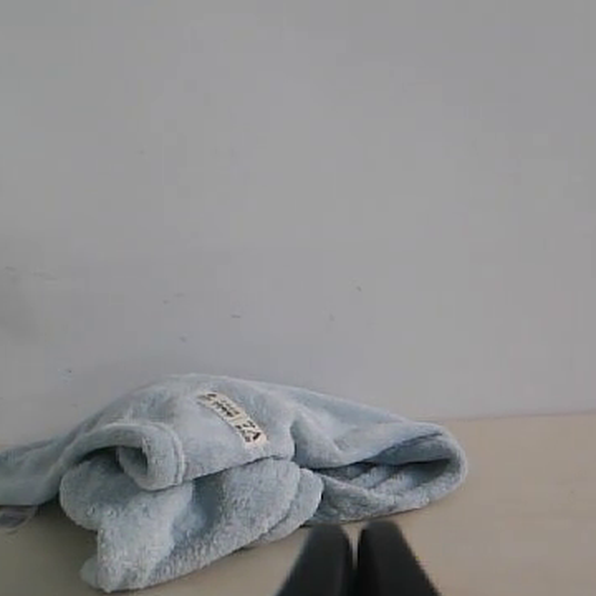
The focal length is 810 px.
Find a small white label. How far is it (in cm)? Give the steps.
Location: (221, 404)
Endpoints: (209, 393), (260, 442)
Span in the image = √((260 − 209)² + (442 − 393)²) = 71 px
True span ≈ 4.6 cm
Distance from the camera = focal length × true span / span in the image = 810 × 4.6 / 71 = 52.5 cm
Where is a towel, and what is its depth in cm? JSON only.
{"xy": [202, 467], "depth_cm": 47.8}
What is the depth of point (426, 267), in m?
0.649
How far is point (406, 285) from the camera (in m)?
0.655
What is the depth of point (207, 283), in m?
0.651
